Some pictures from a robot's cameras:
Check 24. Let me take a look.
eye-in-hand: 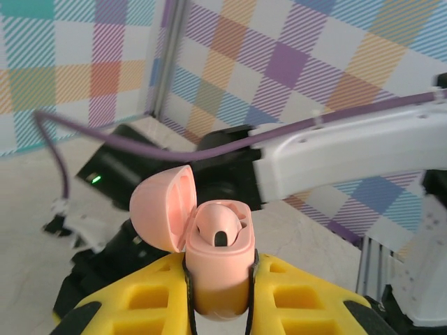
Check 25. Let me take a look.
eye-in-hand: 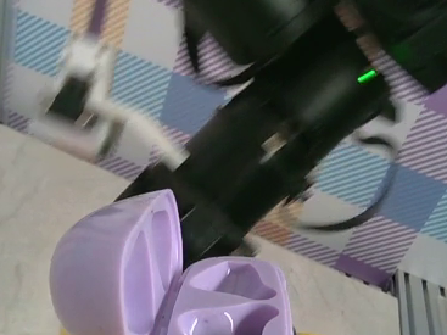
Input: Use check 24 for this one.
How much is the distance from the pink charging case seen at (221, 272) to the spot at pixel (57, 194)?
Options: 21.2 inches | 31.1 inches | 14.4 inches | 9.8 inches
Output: 21.2 inches
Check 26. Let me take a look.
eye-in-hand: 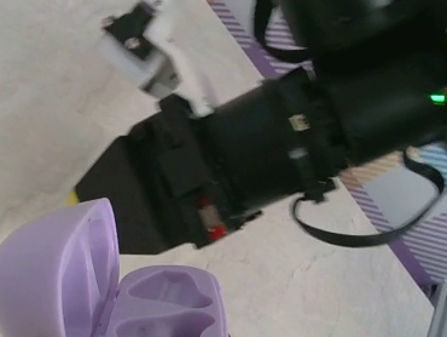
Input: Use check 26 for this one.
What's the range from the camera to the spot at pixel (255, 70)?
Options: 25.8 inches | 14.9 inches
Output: 25.8 inches
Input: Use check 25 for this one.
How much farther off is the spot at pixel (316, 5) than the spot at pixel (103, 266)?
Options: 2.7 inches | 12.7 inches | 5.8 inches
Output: 5.8 inches
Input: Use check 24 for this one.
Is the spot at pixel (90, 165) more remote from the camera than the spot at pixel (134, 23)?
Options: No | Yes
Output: No
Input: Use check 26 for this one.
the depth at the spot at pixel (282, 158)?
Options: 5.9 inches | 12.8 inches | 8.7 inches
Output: 8.7 inches
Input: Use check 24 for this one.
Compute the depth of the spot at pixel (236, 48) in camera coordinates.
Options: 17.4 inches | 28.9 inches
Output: 28.9 inches
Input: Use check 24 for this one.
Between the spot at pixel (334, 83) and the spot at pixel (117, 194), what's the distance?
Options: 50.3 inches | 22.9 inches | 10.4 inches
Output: 22.9 inches
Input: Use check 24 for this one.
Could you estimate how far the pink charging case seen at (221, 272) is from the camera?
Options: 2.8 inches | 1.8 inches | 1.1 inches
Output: 2.8 inches
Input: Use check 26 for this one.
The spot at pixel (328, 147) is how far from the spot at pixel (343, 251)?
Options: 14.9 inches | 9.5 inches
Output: 14.9 inches
